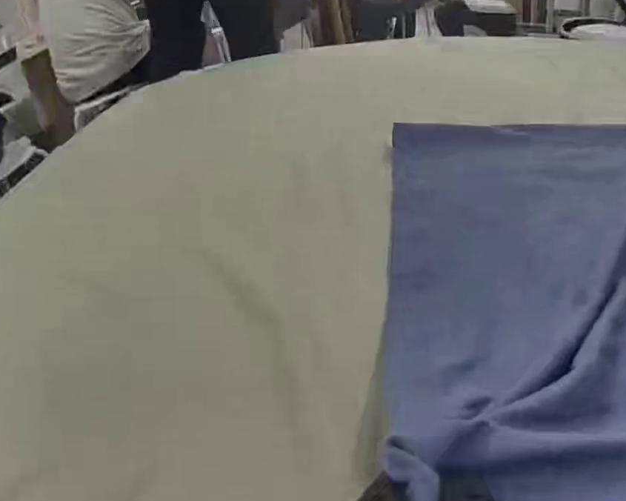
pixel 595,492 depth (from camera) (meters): 0.110
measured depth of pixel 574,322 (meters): 0.188
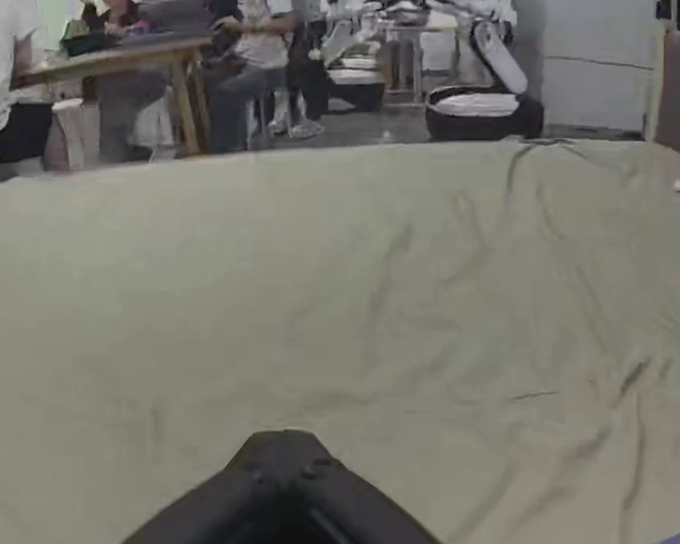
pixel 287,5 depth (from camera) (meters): 1.973
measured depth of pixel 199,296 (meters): 0.525
